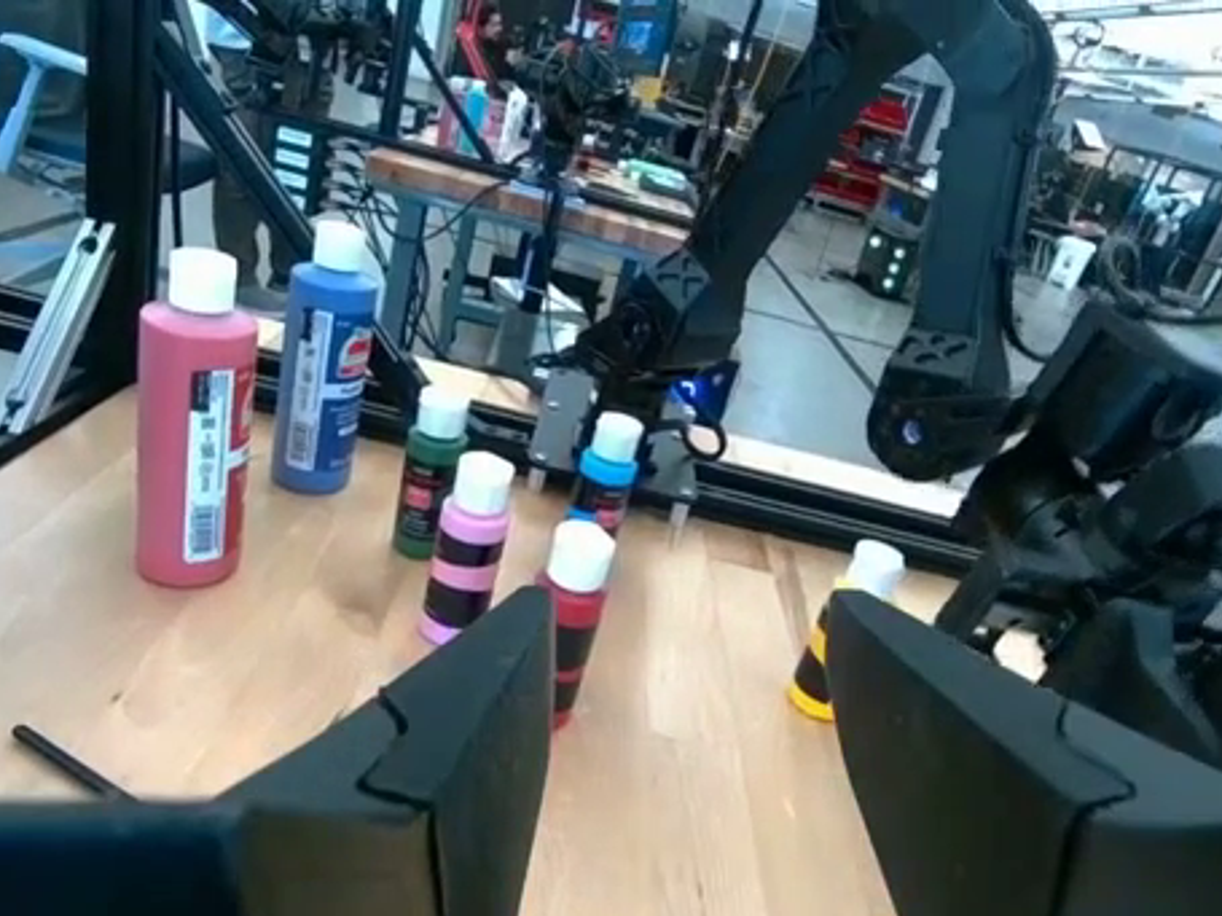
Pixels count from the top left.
Prompt: Which sits closer to the frame's left border: the white-capped yellow bottle near x=876, y=562 or the white cap near x=584, y=549?
Response: The white cap

Prompt: If the white-capped yellow bottle near x=876, y=562 were turned to face the white cap near x=584, y=549, would it be facing to the right or left in the photo?
Response: Left

Prompt: Does the pink bottle near x=197, y=334 come after or before the image centre in a left-to-right scan?
Response: Before

